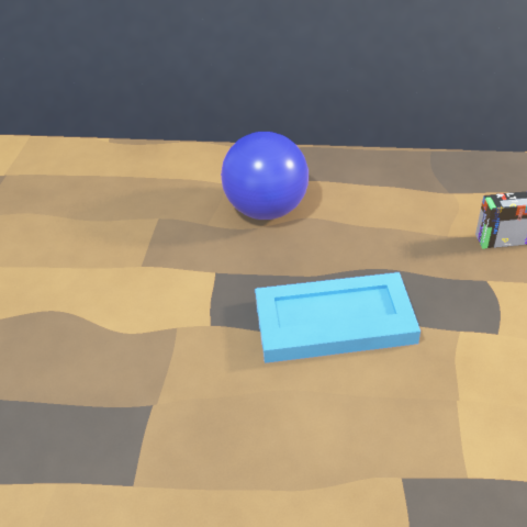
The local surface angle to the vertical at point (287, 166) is 40°.
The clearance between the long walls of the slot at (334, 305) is 3 cm.
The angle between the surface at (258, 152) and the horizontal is 23°.
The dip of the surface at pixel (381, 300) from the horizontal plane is 0°.
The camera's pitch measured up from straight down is 47°.
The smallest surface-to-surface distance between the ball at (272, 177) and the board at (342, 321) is 7 cm.
